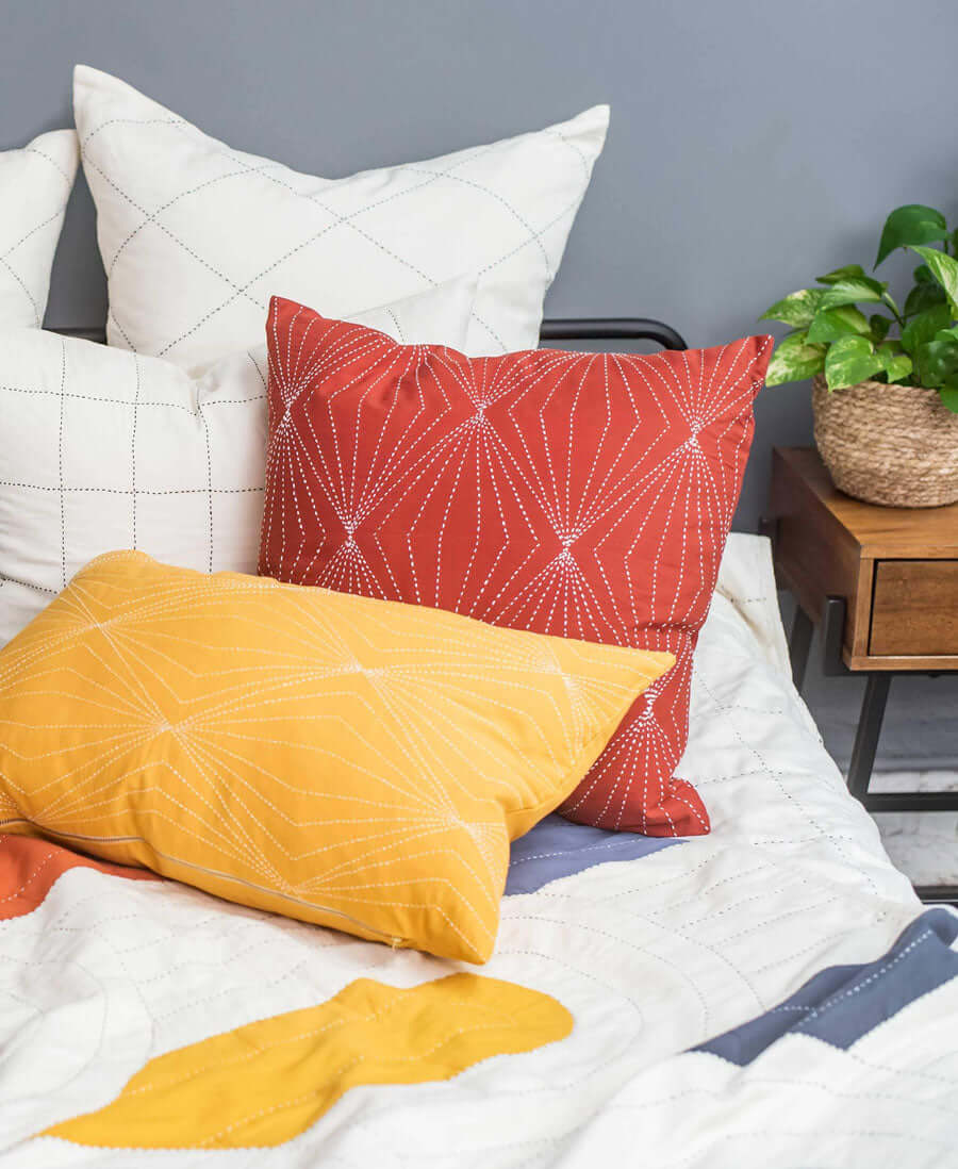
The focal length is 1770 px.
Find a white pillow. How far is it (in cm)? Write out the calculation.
Pixel: (316, 229)
Edges: (97, 225), (564, 229)
Size in pixels = √((564 − 97)² + (229 − 225)²) = 467 px
Actual size ≈ 53.9 cm
Distance from the camera = focal length × actual size ÷ size in pixels = 1770 × 53.9 ÷ 467 = 204.3 cm
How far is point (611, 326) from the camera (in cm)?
222.1
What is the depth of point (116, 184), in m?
2.050
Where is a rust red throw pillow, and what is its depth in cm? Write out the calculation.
Pixel: (522, 504)
Edges: (274, 364), (704, 611)
Size in pixels = √((704 − 274)² + (611 − 364)²) = 496 px
Actual size ≈ 47.1 cm
Distance from the camera = focal length × actual size ÷ size in pixels = 1770 × 47.1 ÷ 496 = 168.1 cm
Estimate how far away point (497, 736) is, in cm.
154.1
